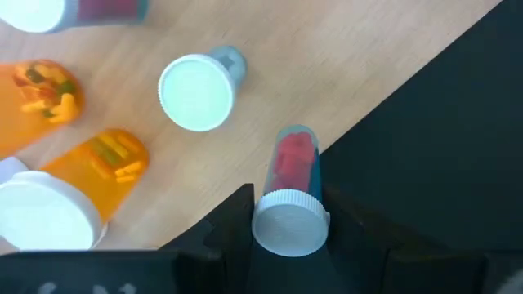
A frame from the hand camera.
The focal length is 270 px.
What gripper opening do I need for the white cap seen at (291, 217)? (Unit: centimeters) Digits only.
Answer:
2.5
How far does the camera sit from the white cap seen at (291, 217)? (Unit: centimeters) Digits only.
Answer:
8.6
